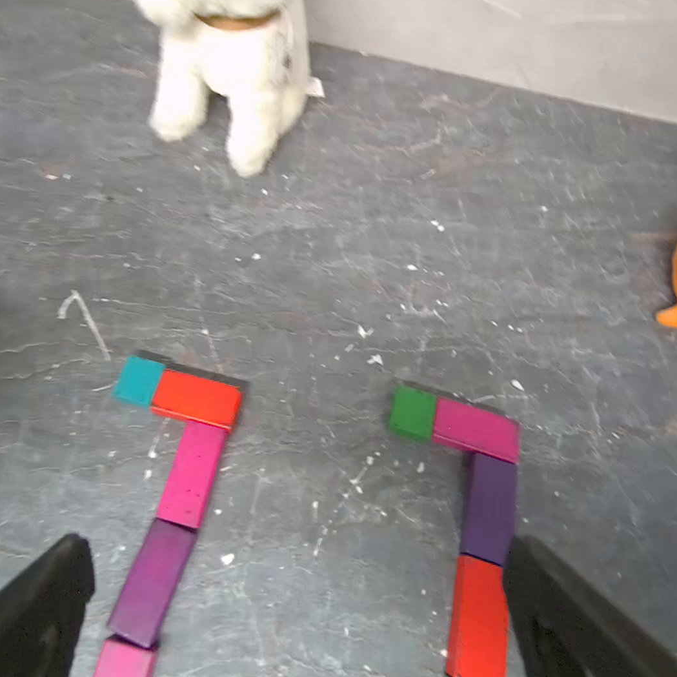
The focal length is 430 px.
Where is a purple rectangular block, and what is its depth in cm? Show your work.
Position in the image: (489, 519)
Opposite edges: (464, 507), (515, 512)
Apparent size = √((515 - 464)² + (512 - 507)²) = 51 px
Actual size ≈ 3.4 cm
Distance = focal length × actual size / apparent size = 430 × 3.4 / 51 = 28.7 cm
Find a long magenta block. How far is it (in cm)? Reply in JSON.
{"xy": [123, 667], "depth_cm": 24.9}
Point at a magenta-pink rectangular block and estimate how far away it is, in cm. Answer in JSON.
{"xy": [188, 490], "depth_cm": 28.7}
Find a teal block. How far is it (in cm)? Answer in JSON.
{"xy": [141, 374], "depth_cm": 31.8}
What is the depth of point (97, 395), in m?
0.327
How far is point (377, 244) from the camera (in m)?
0.390
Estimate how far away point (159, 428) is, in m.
0.317
